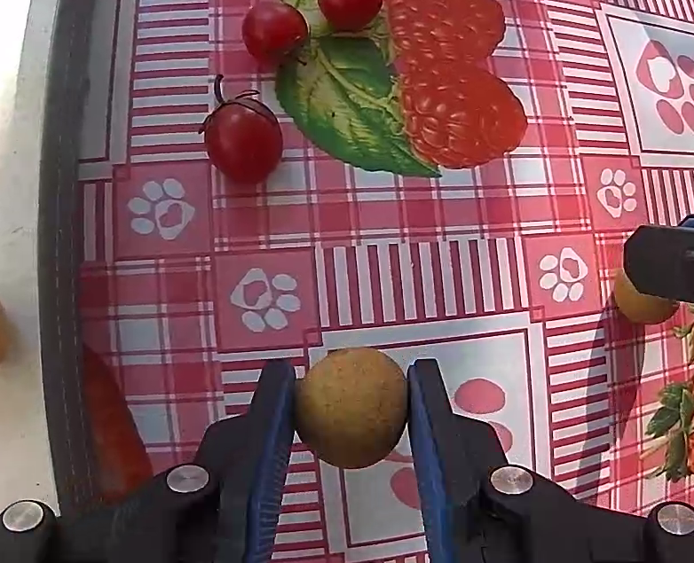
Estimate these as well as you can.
Compute the depth of the round tan longan seen at [351, 408] in camera coordinates.
(A) 4.2 in
(B) 3.0 in
(A)
Work out which of the white tray seen at [63, 127] and pixel [311, 298] is closer to the camera.
(A) pixel [311, 298]
(B) the white tray seen at [63, 127]
(B)
How far back from the lens is pixel [19, 84]?
(A) 12.0 in
(B) 5.7 in
(B)
please estimate depth for pixel [536, 82]
(A) 3.9 in
(B) 7.2 in
(B)
What's farther from the viewpoint: pixel [576, 330] or pixel [132, 397]?
(A) pixel [132, 397]
(B) pixel [576, 330]
(B)
Roughly how far is the white tray seen at [63, 127] from pixel [121, 530] in the actual scene?
(A) 6.9 in
(B) 4.2 in
(B)
Could you estimate how far pixel [121, 530] is from the camera?
(A) 2.5 in
(B) 4.2 in
(C) 7.0 in
(D) 11.6 in
(A)
